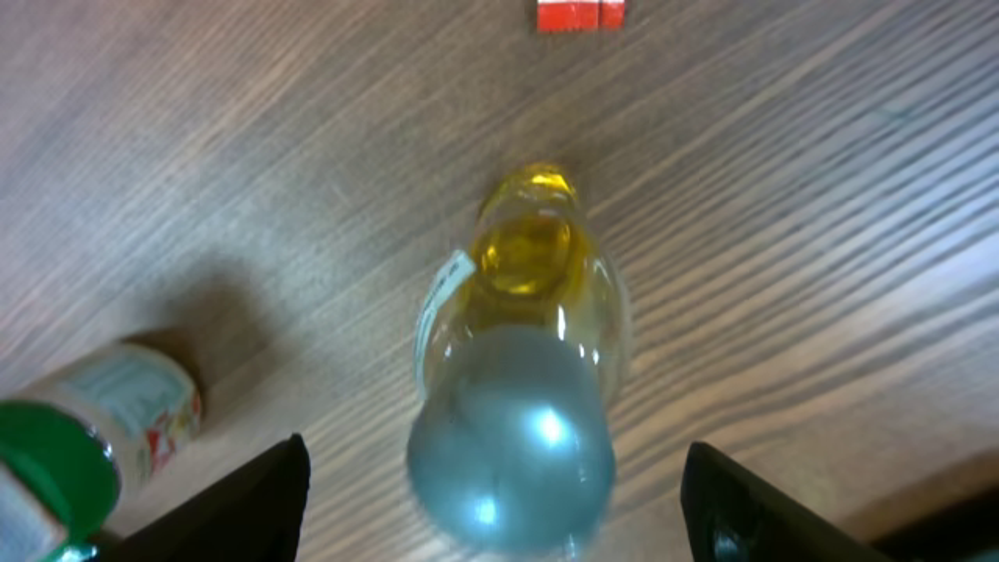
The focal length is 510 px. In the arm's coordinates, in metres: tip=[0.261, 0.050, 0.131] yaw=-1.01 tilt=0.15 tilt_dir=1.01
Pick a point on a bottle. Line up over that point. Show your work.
Bottle: pixel (102, 420)
Spot straight below the gripper: (516, 267)
Gap right in the picture: about -0.170 m
Gap up in the picture: about -0.056 m
Picture right, in the arm's axes = (cos(yaw), sin(yaw)) = (cos(-1.01), sin(-1.01)) = (0.532, -0.847)
Picture up, in the arm's axes = (-sin(yaw), cos(yaw)) = (0.847, 0.532)
Move = gap right * picture right + gap up * picture up = -0.170 * (0.532, -0.847) + (-0.056) * (0.847, 0.532) = (-0.138, 0.114) m
New position = tip + move = (0.261, 0.050) + (-0.138, 0.114) = (0.123, 0.164) m
Distance to move = sqrt((-0.138)^2 + 0.114^2) = 0.179 m
Lined up before the move (within 0.02 m)? 0.179 >= 0.02, so no
